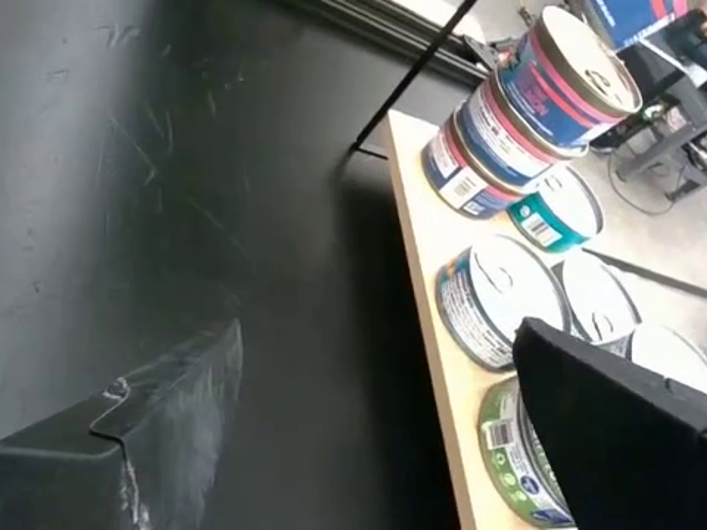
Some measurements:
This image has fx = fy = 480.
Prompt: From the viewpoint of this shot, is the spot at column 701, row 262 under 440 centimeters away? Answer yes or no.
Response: yes

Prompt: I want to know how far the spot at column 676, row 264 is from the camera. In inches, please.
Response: about 109.2 inches

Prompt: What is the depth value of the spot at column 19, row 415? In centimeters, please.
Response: about 20.0 centimeters

